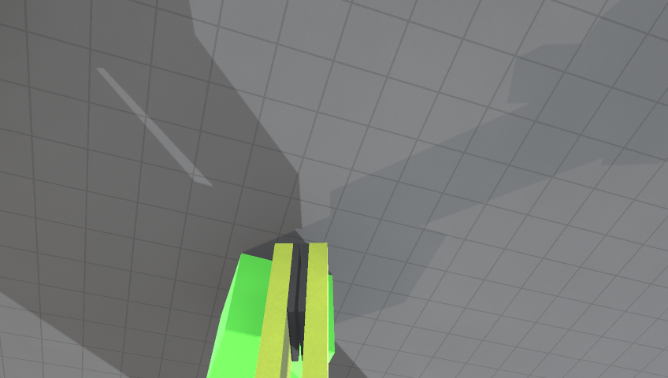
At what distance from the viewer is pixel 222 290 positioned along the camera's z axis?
0.175m

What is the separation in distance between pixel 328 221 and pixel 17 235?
0.107 meters

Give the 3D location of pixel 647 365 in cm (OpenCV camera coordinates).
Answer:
(14.1, 7.9, 20.7)

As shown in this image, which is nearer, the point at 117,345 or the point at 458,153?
the point at 458,153

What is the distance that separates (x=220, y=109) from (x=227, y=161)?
0.057ft

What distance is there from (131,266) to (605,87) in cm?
16.6

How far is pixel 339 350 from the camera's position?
0.643 ft

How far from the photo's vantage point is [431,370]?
0.674 ft

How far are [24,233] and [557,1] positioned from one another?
18.0 cm

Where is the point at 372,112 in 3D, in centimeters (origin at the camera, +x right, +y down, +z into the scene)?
(1.1, -2.3, 13.7)

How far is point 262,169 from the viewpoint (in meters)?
0.147

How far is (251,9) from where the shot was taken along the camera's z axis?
120 mm

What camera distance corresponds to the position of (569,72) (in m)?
0.131

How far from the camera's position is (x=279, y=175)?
0.148 m

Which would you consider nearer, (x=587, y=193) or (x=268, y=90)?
(x=268, y=90)

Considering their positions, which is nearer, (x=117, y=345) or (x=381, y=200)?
(x=381, y=200)

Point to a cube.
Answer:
(249, 322)

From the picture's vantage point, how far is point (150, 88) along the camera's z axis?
131mm
